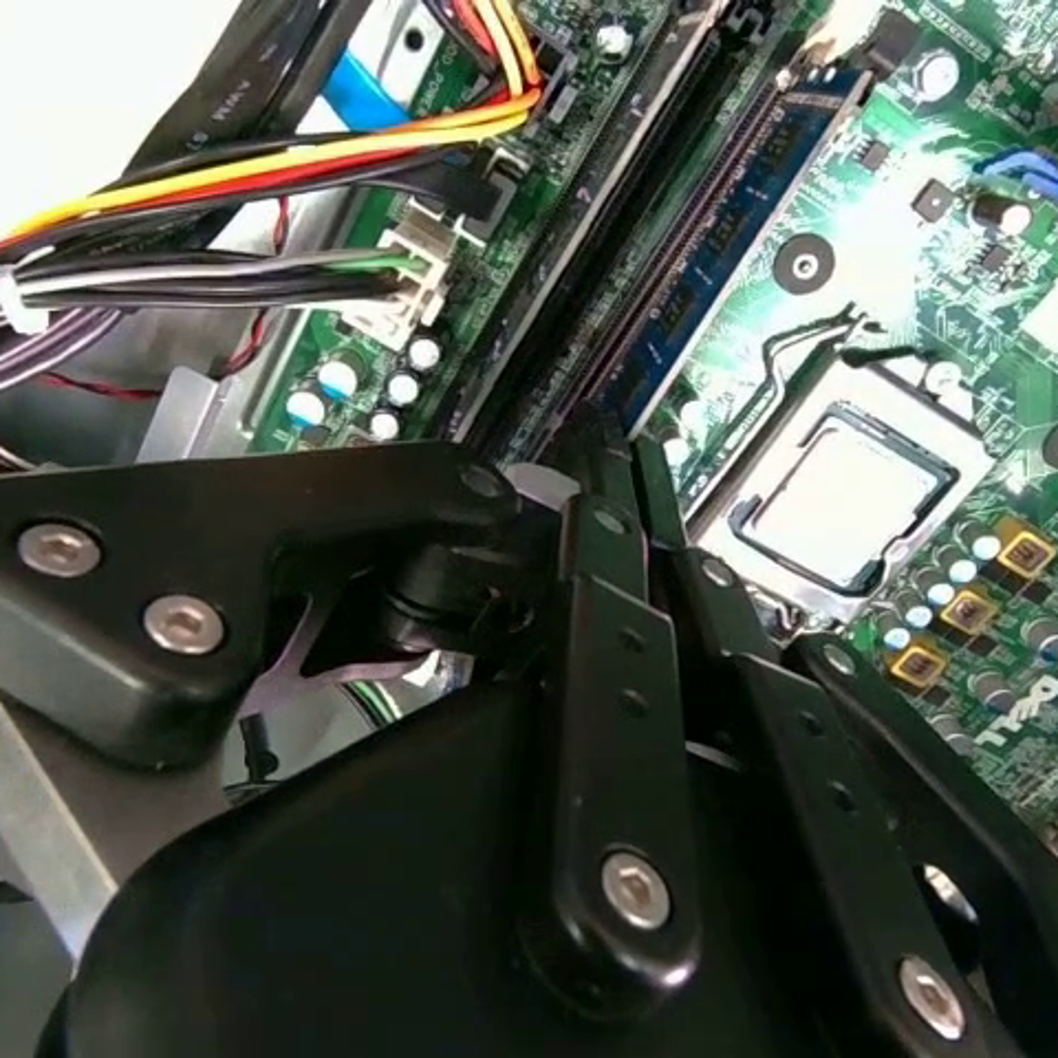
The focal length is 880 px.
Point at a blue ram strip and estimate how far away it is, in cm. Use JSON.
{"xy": [805, 120], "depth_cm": 14.5}
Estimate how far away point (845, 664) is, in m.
0.125
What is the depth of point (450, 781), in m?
0.077
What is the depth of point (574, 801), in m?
0.071
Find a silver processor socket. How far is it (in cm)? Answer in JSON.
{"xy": [860, 463], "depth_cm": 18.7}
